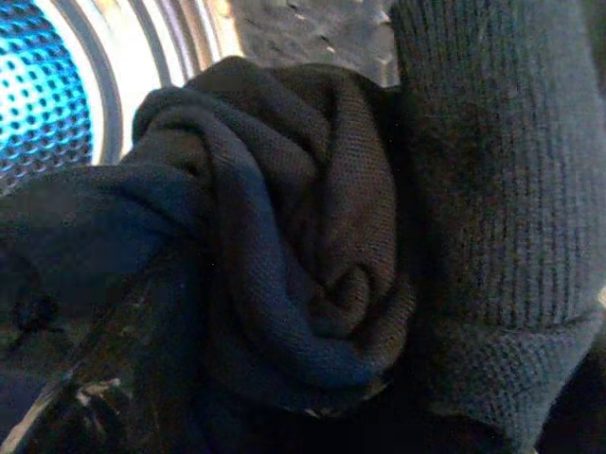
(1) Distance of the surface at (341,117) relative to the surface at (75,49)?
A: 44.2 centimeters
B: 10.2 centimeters
C: 91.9 centimeters
D: 21.2 centimeters
Solution: A
(2) Camera-to-surface at (75,49) range?
A: 21.5 centimeters
B: 40.1 centimeters
Solution: B
(3) So is the surface at (341,117) further from the camera than 20 centimeters, would you say?
A: No
B: Yes
Solution: A
(4) Measure the straight-line distance from the surface at (306,301) to the surface at (240,371).
A: 5.4 centimeters
B: 9.0 centimeters
C: 3.2 centimeters
D: 1.9 centimeters
Solution: D
(5) How much is the distance from the surface at (258,98) to the surface at (251,412)?
A: 13.6 centimeters
B: 6.8 centimeters
C: 3.4 centimeters
D: 1.7 centimeters
Solution: B
(6) what is distance of the surface at (350,147) to the camera
A: 14.7 centimeters
B: 7.3 centimeters
Solution: B
(7) The surface at (240,371) is how far from the camera?
A: 7.3 centimeters
B: 13.0 centimeters
C: 2.4 centimeters
D: 4.2 centimeters
Solution: A
